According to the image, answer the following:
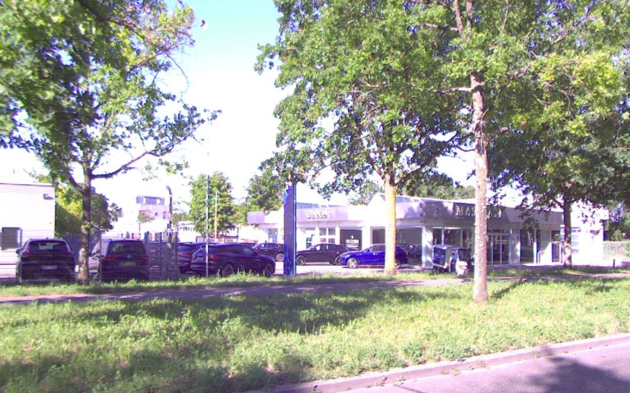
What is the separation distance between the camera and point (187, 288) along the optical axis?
43.1 ft

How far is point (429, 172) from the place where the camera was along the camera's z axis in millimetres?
22032

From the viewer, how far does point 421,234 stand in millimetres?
39494

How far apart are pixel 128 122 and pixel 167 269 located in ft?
17.6

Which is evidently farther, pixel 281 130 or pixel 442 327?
pixel 281 130

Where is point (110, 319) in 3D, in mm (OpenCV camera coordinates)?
(-3301, 1907, 8358)

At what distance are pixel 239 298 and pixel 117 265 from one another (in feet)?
30.5

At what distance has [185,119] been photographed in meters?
18.7

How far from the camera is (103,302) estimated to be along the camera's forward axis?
31.9ft

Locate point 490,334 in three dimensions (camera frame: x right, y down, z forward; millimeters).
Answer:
(2458, 1882, 7723)

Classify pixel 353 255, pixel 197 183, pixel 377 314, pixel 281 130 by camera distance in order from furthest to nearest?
pixel 197 183
pixel 353 255
pixel 281 130
pixel 377 314

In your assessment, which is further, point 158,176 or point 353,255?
point 353,255

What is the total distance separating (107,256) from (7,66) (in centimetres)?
1499

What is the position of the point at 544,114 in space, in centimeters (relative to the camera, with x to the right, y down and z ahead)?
(468, -161, 1158)

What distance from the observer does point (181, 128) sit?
667 inches

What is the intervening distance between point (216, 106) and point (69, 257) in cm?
718

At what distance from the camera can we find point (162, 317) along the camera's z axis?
868cm

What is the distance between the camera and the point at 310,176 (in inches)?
875

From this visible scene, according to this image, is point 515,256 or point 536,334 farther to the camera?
point 515,256

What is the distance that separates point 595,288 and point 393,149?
347 inches

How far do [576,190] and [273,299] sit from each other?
890 inches

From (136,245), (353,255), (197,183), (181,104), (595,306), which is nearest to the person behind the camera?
(595,306)

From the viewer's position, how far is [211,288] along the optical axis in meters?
13.0
